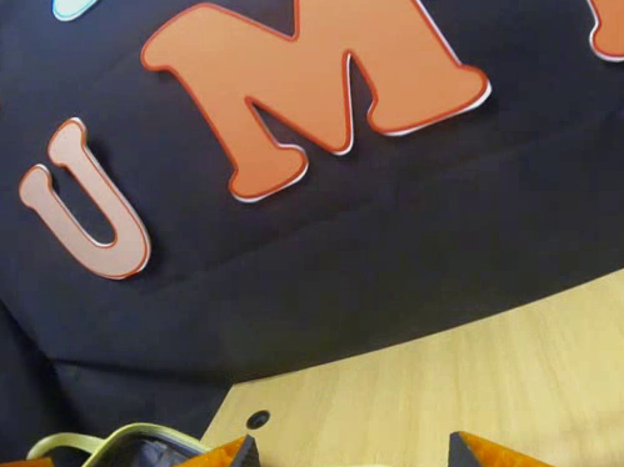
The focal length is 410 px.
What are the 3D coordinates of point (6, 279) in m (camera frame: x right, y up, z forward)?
(-0.690, -0.092, 0.708)

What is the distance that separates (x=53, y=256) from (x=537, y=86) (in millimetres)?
861

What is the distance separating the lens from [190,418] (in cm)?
80.4

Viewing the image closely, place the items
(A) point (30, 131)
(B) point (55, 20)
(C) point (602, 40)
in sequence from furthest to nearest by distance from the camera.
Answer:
(A) point (30, 131)
(B) point (55, 20)
(C) point (602, 40)

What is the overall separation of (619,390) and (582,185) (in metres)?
0.308

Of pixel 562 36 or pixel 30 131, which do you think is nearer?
pixel 562 36

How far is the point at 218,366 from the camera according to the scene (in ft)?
2.514

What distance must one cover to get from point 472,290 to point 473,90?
0.335 meters

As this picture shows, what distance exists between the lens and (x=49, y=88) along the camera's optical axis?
523 millimetres

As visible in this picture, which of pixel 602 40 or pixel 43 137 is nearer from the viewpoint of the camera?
pixel 602 40

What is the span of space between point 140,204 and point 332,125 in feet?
1.079

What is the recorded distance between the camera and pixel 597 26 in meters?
0.341

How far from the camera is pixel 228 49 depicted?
453 millimetres

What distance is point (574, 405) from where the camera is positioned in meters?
0.364

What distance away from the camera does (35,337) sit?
2.323 ft

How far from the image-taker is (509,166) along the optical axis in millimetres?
466

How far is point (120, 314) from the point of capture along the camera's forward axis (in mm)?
722

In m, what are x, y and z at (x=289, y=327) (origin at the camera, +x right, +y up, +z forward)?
(-0.040, -0.185, 0.679)

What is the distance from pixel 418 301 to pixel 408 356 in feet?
0.387

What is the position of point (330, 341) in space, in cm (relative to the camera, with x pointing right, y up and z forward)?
(3.2, -21.5, 68.3)

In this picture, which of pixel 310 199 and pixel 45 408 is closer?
pixel 310 199

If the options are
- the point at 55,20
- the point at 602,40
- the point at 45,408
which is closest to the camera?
the point at 602,40

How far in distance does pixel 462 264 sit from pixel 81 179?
2.045 feet
